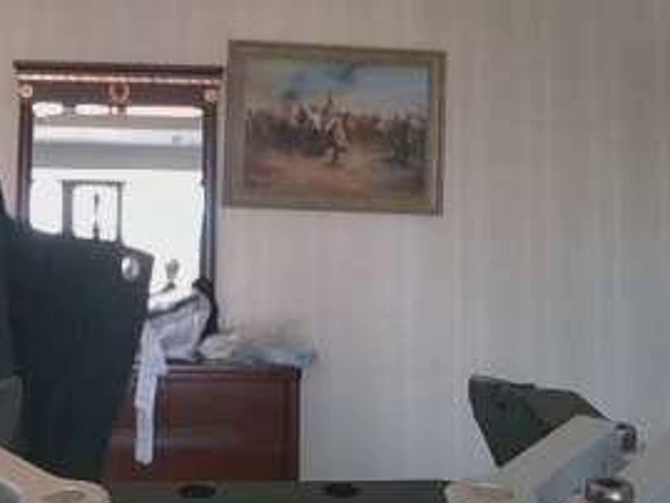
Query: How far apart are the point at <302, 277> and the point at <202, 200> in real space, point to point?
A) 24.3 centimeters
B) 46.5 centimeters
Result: B)
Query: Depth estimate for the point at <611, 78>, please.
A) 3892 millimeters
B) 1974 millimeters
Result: A)
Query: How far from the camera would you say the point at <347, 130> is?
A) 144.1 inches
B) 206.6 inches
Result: A)
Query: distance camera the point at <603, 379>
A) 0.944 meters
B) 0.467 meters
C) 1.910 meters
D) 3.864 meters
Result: D)
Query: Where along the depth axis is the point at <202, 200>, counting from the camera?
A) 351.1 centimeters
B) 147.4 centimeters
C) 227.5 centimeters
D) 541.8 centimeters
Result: A)
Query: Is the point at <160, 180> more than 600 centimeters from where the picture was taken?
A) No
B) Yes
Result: A)
